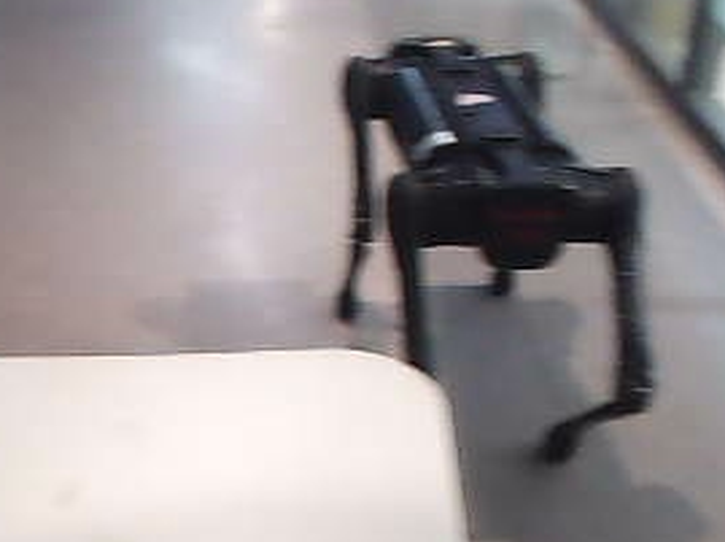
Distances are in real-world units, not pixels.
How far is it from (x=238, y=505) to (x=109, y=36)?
10.751 feet

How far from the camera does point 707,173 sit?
2.840 meters

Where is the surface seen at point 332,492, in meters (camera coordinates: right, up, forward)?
(-0.012, -0.091, 0.503)

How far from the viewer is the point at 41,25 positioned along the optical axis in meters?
3.682

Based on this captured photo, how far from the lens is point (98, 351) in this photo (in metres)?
1.965

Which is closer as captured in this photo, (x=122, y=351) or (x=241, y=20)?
(x=122, y=351)

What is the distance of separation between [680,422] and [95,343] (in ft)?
3.040

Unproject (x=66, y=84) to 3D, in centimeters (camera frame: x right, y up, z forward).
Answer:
(-77.8, 49.0, 320.3)

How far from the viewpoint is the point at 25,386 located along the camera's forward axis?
0.560m

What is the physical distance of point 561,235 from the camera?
1549 mm

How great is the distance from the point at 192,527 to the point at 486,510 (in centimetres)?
121.1

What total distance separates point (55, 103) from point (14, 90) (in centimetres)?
15.1

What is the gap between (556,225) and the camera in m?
1.541

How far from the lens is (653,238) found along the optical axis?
2.502 m

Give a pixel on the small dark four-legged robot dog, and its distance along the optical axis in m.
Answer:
(491, 198), 1.519 m

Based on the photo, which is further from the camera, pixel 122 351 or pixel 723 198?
pixel 723 198

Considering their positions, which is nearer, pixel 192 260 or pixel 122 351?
pixel 122 351

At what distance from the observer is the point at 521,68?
78.35 inches
